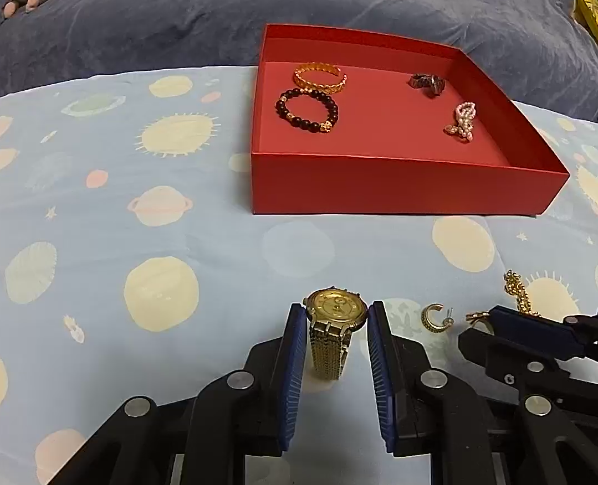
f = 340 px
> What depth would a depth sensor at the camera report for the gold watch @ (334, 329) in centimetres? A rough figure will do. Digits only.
12
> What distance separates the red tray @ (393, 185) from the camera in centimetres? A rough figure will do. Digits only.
21
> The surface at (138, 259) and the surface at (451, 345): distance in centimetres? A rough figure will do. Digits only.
19
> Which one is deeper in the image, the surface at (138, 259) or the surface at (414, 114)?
surface at (414, 114)
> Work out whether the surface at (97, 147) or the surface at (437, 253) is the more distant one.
surface at (97, 147)
